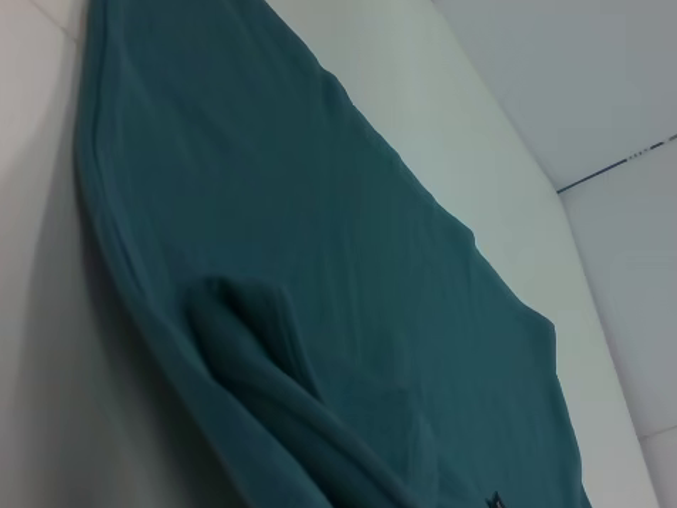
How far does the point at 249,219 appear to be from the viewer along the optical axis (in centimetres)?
38.5

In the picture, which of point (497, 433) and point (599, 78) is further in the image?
point (599, 78)

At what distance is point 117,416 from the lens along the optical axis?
26.0 cm

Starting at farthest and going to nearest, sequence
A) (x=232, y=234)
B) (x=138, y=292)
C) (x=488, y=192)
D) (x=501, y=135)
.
1. (x=501, y=135)
2. (x=488, y=192)
3. (x=232, y=234)
4. (x=138, y=292)

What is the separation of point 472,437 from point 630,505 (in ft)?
1.243

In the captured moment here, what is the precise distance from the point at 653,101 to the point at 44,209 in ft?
3.305

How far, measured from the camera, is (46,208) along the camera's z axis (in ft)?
0.897

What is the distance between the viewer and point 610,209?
1184 mm

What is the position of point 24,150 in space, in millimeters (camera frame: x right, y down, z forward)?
(-99, -33, 277)

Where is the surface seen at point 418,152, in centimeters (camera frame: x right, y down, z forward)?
(6.3, -8.0, 68.5)

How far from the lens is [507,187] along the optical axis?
0.943m

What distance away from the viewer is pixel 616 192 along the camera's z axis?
1.193 m

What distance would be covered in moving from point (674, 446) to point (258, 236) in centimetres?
74.7

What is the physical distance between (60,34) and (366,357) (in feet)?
0.675

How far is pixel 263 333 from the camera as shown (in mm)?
327

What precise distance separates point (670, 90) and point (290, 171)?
0.823 meters

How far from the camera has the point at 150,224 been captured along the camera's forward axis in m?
0.315

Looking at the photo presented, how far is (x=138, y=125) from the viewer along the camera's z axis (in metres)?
0.338

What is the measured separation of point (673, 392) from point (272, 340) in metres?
0.799

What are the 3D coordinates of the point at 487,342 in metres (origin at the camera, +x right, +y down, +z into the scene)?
(0.108, 0.064, 0.627)

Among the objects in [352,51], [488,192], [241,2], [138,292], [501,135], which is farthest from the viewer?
[501,135]

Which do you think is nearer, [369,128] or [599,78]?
[369,128]

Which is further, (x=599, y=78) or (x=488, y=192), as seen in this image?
(x=599, y=78)
